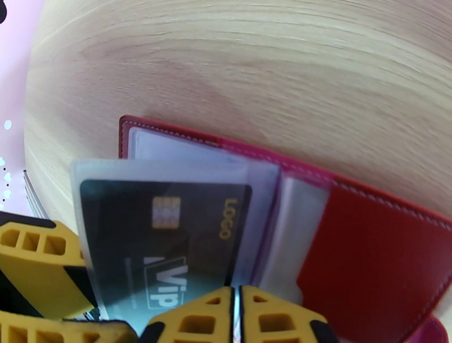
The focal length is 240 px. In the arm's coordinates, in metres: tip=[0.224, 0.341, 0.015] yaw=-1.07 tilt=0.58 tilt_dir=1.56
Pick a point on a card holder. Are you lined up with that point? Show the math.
Card holder: pixel (376, 271)
Spot straight below the gripper: (250, 283)
Error right in the picture: about 0.051 m
Error up in the picture: about 0.022 m
Picture right, in the arm's axes = (cos(yaw), sin(yaw)) = (cos(-1.07), sin(-1.07)) = (0.480, -0.877)
Picture up, in the arm's axes = (-sin(yaw), cos(yaw)) = (0.877, 0.480)
Move = error right * picture right + error up * picture up = 0.051 * (0.480, -0.877) + 0.022 * (0.877, 0.480) = (0.044, -0.034) m
Goal = tip + move = (0.224, 0.341) + (0.044, -0.034) = (0.268, 0.307) m
Length of the move = sqrt(0.044^2 + (-0.034)^2) = 0.056 m
Lined up (within 0.02 m)? 0.056 >= 0.02, so no
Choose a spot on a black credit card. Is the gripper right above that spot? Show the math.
Black credit card: pixel (164, 240)
Spot straight below the gripper: (250, 283)
Error right in the picture: about -0.014 m
Error up in the picture: about 0.033 m
Picture right, in the arm's axes = (cos(yaw), sin(yaw)) = (cos(-1.07), sin(-1.07)) = (0.480, -0.877)
Picture up, in the arm's axes = (-sin(yaw), cos(yaw)) = (0.877, 0.480)
Move = error right * picture right + error up * picture up = -0.014 * (0.480, -0.877) + 0.033 * (0.877, 0.480) = (0.022, 0.028) m
Goal = tip + move = (0.224, 0.341) + (0.022, 0.028) = (0.246, 0.369) m
Length of the move = sqrt(0.022^2 + 0.028^2) = 0.036 m
Lined up (within 0.02 m)? 0.036 >= 0.02, so no
